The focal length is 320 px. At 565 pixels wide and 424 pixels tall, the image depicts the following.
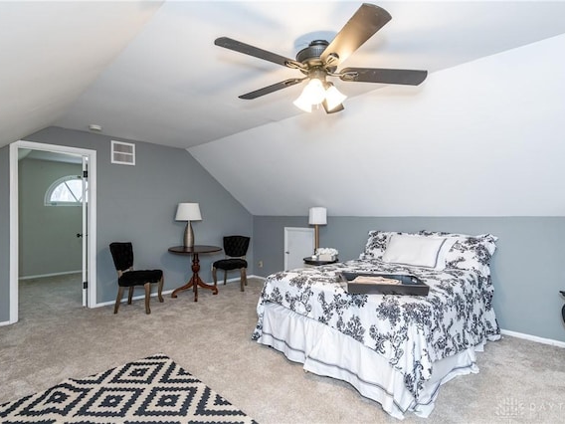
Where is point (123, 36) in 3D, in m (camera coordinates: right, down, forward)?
(-1.00, -1.11, 2.03)

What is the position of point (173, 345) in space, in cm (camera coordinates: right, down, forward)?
(-107, 131, 313)

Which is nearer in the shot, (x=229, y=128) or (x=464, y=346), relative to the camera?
(x=464, y=346)

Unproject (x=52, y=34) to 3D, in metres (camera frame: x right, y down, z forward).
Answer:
(-1.15, -0.89, 1.61)

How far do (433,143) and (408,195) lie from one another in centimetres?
90

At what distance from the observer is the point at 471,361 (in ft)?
8.54

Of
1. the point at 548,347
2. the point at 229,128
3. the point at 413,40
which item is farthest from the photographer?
the point at 229,128

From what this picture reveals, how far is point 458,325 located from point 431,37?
217 cm

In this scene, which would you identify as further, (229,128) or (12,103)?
(229,128)

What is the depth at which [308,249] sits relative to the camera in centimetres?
547

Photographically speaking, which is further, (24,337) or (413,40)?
(24,337)

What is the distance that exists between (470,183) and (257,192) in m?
3.38

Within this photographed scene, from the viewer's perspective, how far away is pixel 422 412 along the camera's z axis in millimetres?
2031

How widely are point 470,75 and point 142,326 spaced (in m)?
4.08

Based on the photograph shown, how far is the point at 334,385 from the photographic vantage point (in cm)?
239

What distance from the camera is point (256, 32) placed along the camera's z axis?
205cm

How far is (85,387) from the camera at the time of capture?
238 centimetres

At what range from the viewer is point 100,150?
4589 millimetres

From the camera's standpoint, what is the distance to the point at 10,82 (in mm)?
1905

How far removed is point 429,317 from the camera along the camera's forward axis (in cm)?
217

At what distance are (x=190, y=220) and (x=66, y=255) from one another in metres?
3.80

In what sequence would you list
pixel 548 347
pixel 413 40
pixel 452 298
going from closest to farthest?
1. pixel 413 40
2. pixel 452 298
3. pixel 548 347

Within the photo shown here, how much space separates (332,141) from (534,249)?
2418mm
